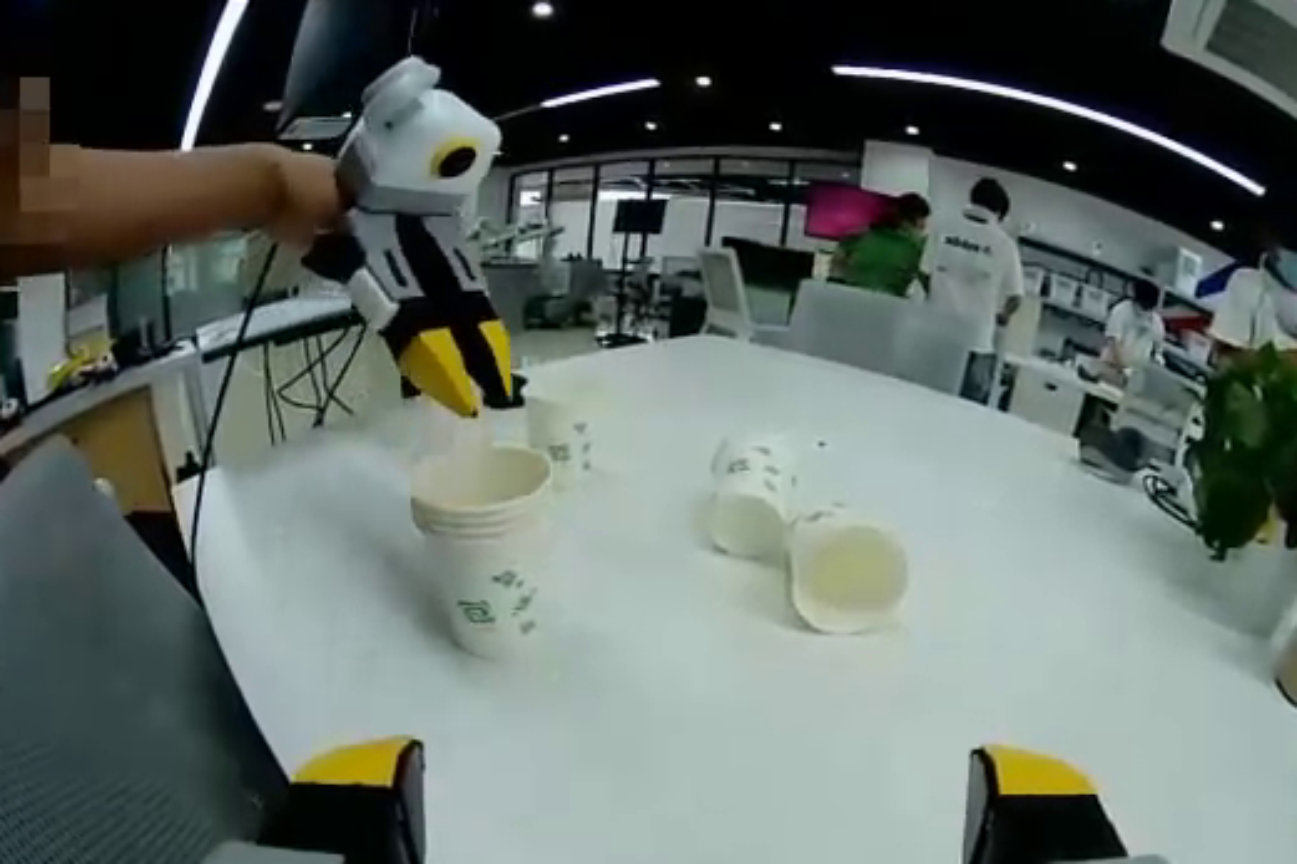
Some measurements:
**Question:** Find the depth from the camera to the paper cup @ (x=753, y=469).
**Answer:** 37.6cm

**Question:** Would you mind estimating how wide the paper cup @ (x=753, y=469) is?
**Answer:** 5.4cm

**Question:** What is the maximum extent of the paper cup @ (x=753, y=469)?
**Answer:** 8.9cm

